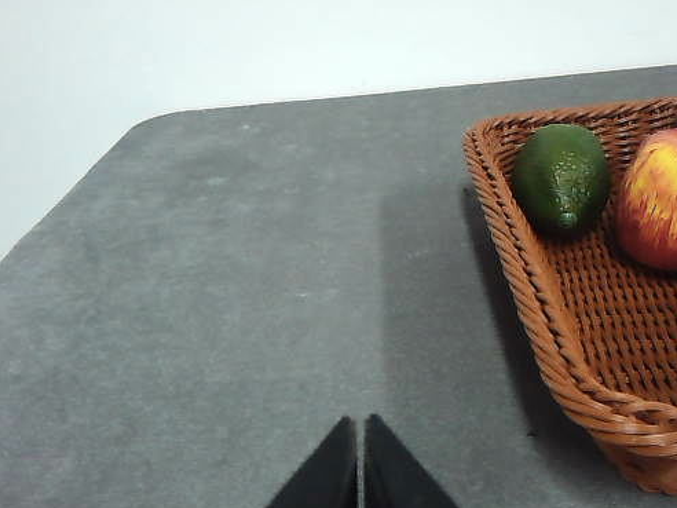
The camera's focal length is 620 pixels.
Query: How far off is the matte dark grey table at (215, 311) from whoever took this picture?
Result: 36.7 centimetres
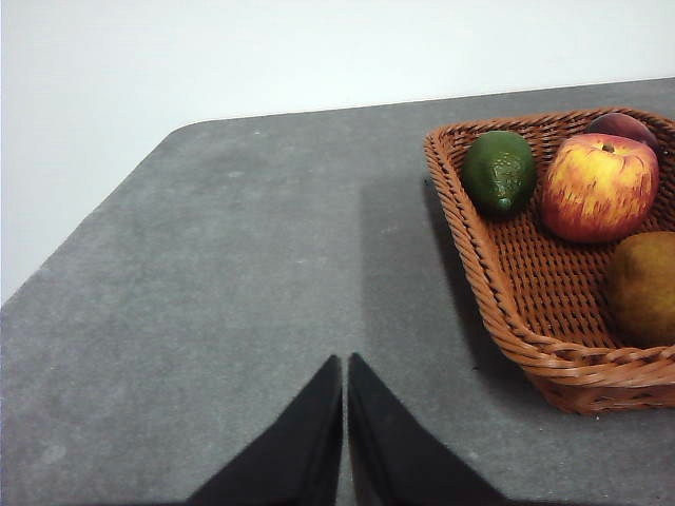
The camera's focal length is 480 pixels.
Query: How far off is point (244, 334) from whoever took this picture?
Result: 30.7 centimetres
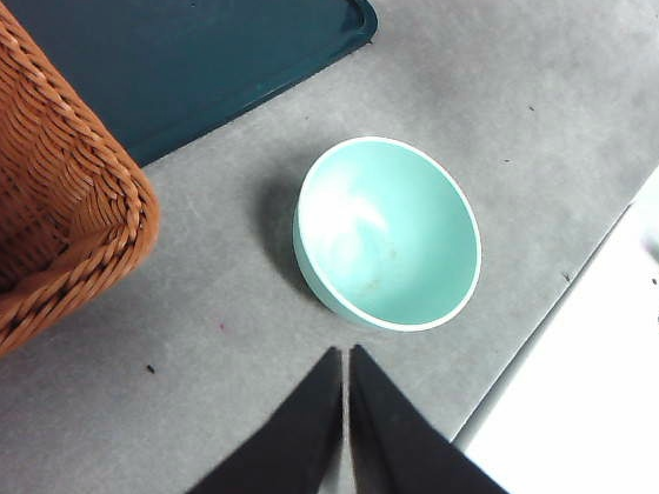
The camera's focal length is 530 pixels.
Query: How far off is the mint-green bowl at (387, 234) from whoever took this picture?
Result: 36.9 centimetres
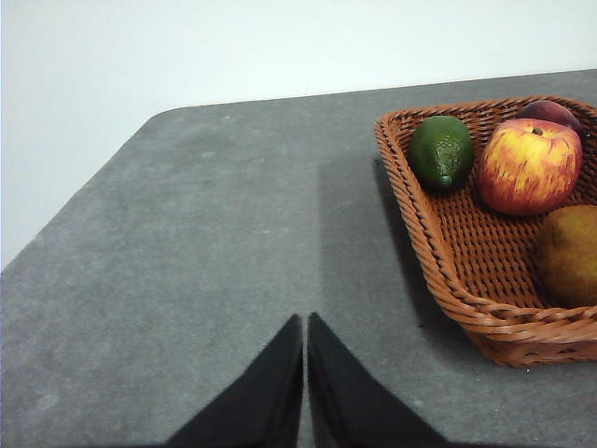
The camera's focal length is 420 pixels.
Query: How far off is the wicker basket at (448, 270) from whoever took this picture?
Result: 21.7 centimetres
